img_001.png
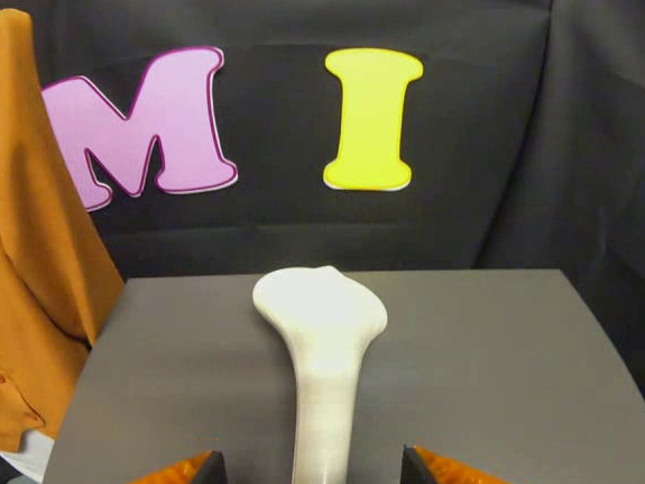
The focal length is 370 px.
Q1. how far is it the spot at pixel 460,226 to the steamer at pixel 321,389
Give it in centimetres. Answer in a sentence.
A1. The straight-line distance between the spot at pixel 460,226 and the steamer at pixel 321,389 is 68.3 cm.

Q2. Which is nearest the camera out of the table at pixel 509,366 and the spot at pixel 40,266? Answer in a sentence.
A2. Between the table at pixel 509,366 and the spot at pixel 40,266, the one that comes first in depth is the spot at pixel 40,266.

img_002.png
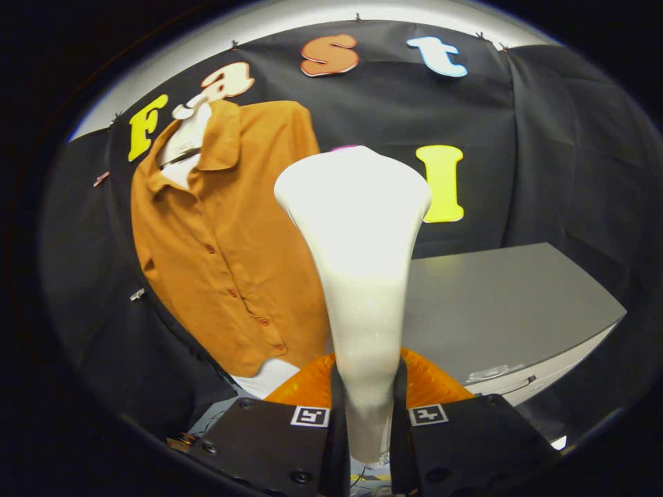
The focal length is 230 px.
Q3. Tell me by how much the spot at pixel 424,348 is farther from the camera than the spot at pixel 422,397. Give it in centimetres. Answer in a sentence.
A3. Taking the spot at pixel 422,397 as the reference, the spot at pixel 424,348 is farther away by 17.5 cm.

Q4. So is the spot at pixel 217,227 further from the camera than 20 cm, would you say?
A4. Yes

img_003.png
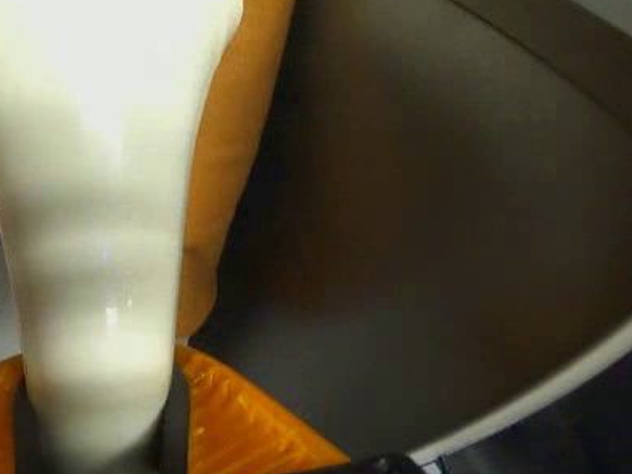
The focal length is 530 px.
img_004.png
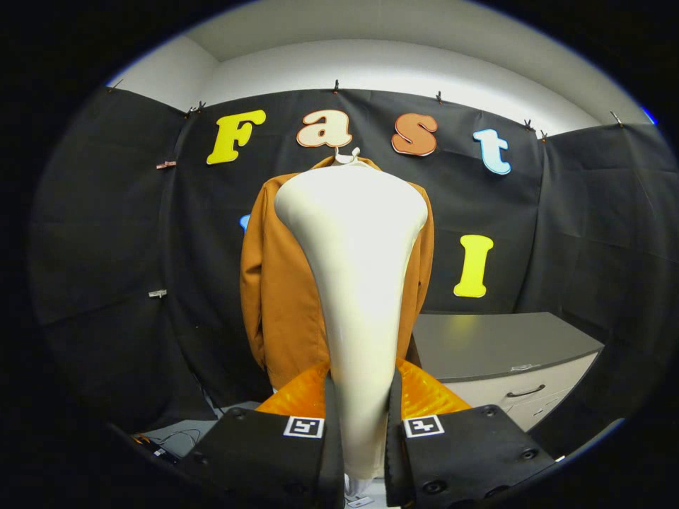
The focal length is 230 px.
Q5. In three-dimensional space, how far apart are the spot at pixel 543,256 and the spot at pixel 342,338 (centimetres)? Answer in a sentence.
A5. The distance from the spot at pixel 543,256 to the spot at pixel 342,338 is 119.2 cm.

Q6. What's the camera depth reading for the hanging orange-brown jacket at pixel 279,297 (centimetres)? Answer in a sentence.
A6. The distance between the lens and the hanging orange-brown jacket at pixel 279,297 is 51.2 cm.

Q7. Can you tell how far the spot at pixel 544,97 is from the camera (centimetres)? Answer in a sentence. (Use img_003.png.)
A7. Along the camera's viewing axis, the spot at pixel 544,97 is 9.7 cm out.

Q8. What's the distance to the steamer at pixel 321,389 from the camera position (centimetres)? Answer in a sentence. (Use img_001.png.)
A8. Seen from the camera, the steamer at pixel 321,389 lies at a depth of 23.2 cm.

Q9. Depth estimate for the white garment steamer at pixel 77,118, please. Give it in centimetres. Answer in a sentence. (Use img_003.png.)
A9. The picture puts the white garment steamer at pixel 77,118 at a depth of 9.2 cm.

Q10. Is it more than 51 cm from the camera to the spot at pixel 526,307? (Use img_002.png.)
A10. No

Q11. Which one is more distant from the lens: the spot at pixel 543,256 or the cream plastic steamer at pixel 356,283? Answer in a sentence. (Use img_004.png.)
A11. Comparing the cream plastic steamer at pixel 356,283 and the spot at pixel 543,256, the more distant object is the spot at pixel 543,256.

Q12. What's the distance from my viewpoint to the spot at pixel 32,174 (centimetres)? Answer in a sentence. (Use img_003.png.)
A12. The distance between the lens and the spot at pixel 32,174 is 9.3 cm.

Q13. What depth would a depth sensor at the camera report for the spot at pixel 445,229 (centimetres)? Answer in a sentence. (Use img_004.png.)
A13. The z-distance from the camera to the spot at pixel 445,229 is 89.2 cm.

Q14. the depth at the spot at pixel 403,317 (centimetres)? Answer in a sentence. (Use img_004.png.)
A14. Seen from the camera, the spot at pixel 403,317 lies at a depth of 48.0 cm.

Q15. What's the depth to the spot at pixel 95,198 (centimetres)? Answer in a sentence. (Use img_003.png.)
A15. The spot at pixel 95,198 has a depth from the camera of 9.7 cm.

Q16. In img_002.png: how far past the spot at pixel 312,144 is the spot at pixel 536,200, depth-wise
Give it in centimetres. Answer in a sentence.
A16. Depth-wise, the spot at pixel 536,200 exceeds the spot at pixel 312,144 by 26.9 cm.

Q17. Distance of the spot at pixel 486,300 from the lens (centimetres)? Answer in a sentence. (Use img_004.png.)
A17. Relative to the camera, the spot at pixel 486,300 sits at a depth of 93.0 cm.

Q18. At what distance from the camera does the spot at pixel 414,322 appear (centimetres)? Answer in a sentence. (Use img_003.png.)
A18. From where the picture was taken, the spot at pixel 414,322 is about 14.5 cm away.

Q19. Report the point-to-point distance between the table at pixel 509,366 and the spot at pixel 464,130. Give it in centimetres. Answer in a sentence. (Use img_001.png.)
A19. A straight line from the table at pixel 509,366 to the spot at pixel 464,130 would be 55.2 cm long.

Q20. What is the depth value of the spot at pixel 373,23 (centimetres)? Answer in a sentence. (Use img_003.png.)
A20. In camera coordinates, the spot at pixel 373,23 has a depth of 14.0 cm.

